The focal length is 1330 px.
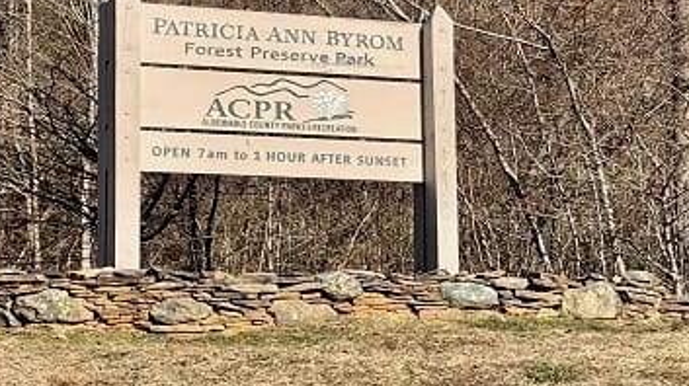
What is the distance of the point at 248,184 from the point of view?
12.5 m

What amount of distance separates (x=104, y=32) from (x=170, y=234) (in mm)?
4371

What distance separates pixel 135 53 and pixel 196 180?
13.4 feet

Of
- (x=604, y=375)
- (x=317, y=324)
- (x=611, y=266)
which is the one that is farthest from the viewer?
(x=611, y=266)

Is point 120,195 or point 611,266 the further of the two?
point 611,266

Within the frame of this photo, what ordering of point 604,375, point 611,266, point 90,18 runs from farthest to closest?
point 90,18
point 611,266
point 604,375

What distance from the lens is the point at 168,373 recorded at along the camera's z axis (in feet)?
22.9

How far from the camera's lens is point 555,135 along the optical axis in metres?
10.1

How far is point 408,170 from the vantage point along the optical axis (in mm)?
8926

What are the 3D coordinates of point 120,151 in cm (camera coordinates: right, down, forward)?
(-138, -26, 815)

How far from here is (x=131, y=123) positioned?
8.20m

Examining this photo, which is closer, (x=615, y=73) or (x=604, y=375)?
(x=604, y=375)

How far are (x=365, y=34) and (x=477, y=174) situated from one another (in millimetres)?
2631

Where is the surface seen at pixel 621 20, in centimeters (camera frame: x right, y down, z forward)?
(211, -132, 1016)

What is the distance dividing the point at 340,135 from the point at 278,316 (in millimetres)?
1291

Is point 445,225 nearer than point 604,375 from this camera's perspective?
No

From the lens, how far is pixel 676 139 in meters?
9.75

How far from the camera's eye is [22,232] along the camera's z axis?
12546 mm

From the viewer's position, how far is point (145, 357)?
7340 millimetres

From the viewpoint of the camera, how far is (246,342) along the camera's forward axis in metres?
7.81

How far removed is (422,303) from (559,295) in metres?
0.91

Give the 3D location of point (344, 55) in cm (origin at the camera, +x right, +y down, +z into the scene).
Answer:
(0, -91, 876)

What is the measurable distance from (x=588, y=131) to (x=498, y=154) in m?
0.77
